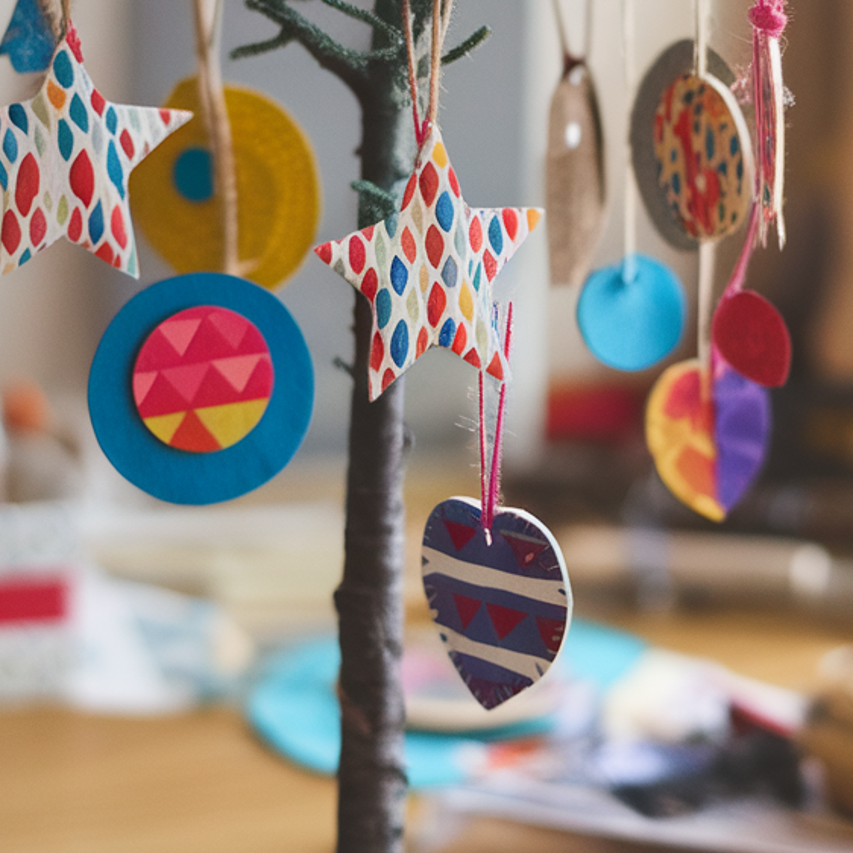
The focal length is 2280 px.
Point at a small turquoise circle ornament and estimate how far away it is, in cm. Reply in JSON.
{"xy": [201, 387], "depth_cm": 57.1}
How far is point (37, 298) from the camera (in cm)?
105.3
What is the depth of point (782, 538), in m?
0.984
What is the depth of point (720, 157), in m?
0.606
